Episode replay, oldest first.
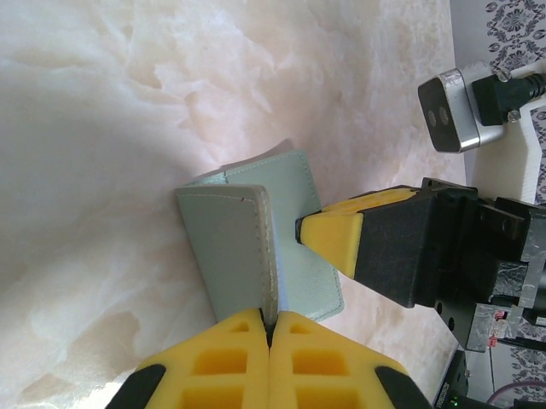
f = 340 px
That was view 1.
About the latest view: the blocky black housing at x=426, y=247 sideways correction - 7.8 cm to the right.
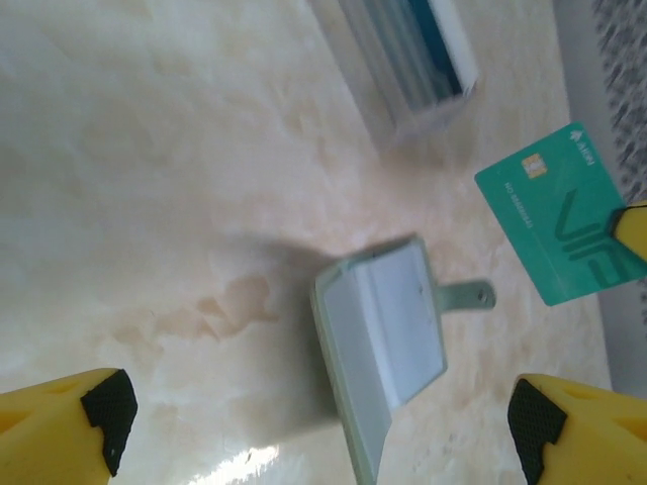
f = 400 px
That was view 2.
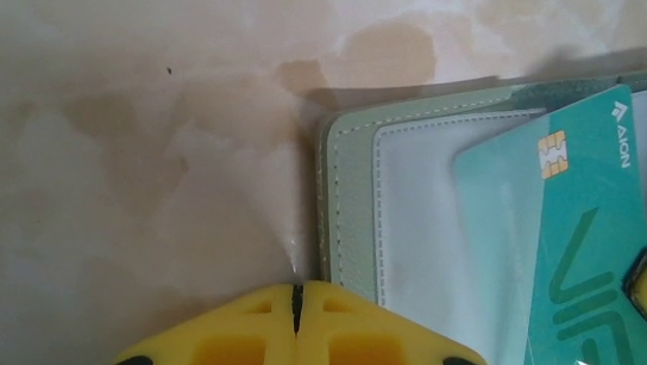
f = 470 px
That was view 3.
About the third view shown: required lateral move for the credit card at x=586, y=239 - Right.
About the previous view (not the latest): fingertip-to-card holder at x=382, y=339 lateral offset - 3.9 cm to the right.
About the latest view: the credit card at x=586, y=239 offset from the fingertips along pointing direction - 3.0 cm.
